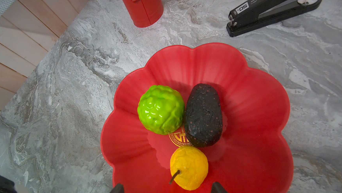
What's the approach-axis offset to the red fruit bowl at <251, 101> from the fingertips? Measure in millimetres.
108mm more.

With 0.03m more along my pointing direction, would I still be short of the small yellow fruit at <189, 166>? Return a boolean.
True

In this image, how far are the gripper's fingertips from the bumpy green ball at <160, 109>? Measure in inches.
Roughly 3.9in.

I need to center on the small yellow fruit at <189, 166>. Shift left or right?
Right, judging by the image.

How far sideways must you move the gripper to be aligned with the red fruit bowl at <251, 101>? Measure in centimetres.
Close to 12.1cm right.

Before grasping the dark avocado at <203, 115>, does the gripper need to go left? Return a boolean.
False

